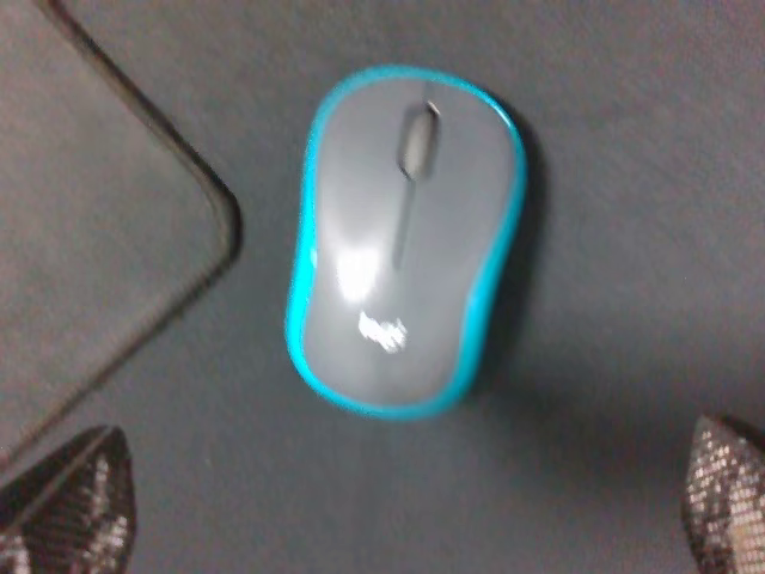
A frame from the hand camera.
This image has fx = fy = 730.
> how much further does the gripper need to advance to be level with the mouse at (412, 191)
8.6 cm.
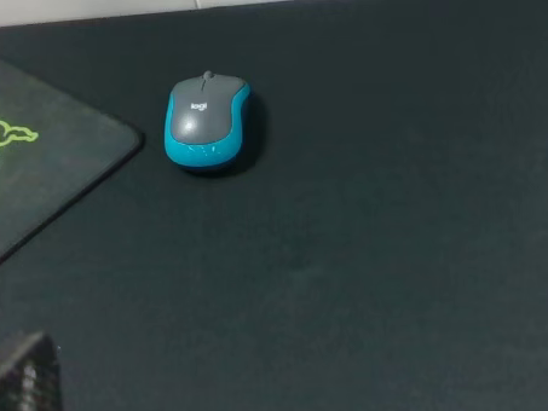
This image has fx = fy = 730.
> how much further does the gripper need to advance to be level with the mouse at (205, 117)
38.0 cm.
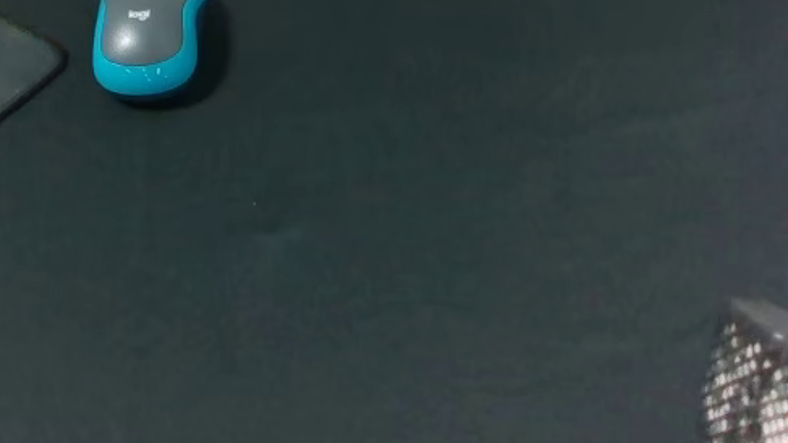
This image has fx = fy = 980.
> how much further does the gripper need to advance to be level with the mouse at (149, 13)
38.8 cm.
